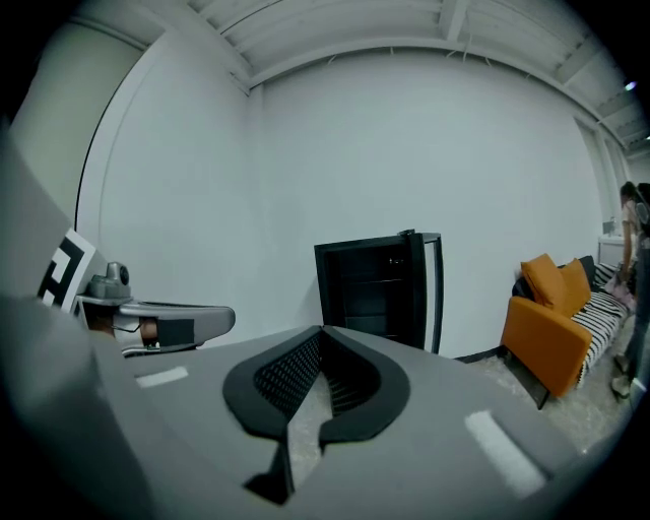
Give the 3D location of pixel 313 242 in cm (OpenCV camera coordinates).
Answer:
(-7.6, -9.6, 99.1)

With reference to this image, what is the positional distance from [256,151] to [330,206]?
795 mm

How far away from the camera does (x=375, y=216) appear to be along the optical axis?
0.878 metres

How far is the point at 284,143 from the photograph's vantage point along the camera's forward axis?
3.204 feet

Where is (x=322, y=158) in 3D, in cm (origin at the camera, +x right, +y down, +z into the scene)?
(-1.7, -65.2, 92.1)

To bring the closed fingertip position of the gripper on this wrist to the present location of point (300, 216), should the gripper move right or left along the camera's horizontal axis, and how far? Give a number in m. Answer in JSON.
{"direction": "left", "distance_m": 0.159}

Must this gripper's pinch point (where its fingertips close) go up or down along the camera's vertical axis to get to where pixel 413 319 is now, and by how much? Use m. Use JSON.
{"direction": "down", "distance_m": 0.180}

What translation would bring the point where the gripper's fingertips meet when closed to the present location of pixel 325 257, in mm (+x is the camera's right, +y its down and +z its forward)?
(9, -51, 500)

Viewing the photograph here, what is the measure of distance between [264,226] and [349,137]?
2.818 feet

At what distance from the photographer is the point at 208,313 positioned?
110 millimetres

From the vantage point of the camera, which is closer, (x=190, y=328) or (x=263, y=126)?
(x=190, y=328)

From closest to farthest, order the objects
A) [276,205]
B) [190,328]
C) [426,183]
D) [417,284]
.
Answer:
[190,328] < [417,284] < [426,183] < [276,205]

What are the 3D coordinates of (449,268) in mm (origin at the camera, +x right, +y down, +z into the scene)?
(760, 72, 788)

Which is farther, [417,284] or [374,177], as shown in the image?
[374,177]

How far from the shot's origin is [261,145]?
1022 millimetres

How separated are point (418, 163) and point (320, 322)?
124.2 centimetres

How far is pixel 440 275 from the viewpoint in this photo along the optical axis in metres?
0.730

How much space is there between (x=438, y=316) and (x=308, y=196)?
110.4 centimetres

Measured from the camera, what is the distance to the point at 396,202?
837 mm

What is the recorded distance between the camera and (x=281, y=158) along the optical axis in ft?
3.248

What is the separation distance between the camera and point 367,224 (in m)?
0.895

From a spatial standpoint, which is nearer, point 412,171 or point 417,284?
point 417,284

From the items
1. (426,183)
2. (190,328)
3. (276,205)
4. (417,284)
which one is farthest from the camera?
(276,205)

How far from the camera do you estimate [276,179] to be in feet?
3.320

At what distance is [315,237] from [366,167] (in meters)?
0.550

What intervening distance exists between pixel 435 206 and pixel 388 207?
0.290 m

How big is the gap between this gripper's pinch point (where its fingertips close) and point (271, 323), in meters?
1.206
